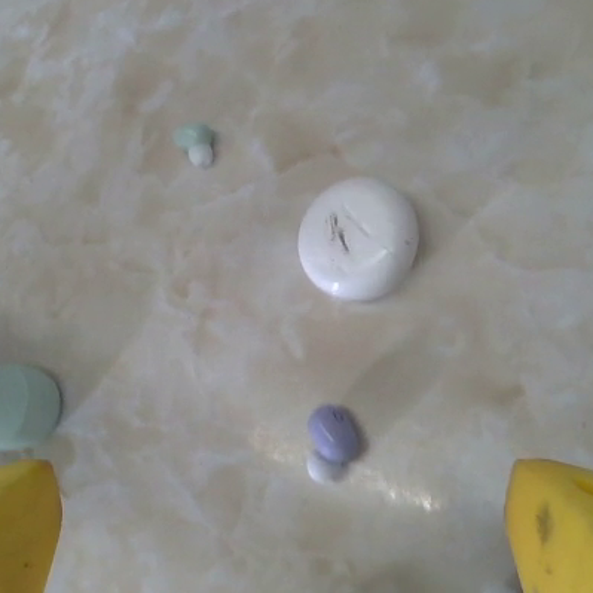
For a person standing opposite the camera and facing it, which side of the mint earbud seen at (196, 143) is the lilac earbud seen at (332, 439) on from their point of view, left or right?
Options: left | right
left
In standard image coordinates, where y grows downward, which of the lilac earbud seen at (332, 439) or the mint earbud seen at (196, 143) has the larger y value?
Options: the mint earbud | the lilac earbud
the lilac earbud
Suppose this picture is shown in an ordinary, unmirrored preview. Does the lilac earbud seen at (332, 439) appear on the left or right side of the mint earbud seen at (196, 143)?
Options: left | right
right
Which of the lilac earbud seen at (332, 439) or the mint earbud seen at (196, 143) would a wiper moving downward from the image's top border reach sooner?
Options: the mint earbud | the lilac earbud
the mint earbud
